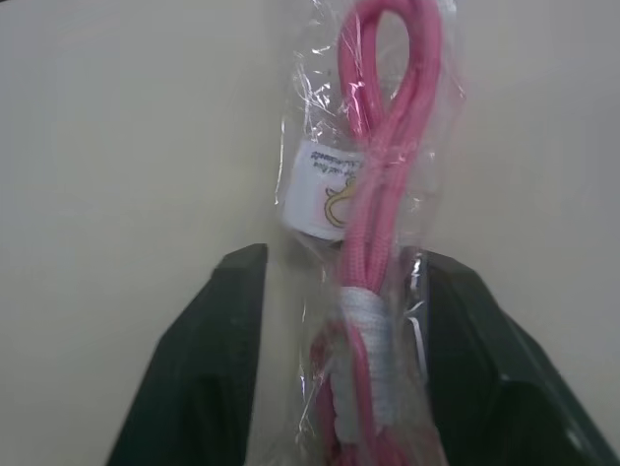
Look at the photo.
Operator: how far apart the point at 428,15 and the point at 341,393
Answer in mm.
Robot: ~86 mm.
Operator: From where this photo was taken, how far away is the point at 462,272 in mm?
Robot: ~76 mm.
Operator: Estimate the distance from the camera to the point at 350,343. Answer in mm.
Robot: ~80 mm.
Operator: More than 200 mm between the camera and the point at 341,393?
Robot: No.
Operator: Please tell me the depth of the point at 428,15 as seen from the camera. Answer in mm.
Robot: ~88 mm.
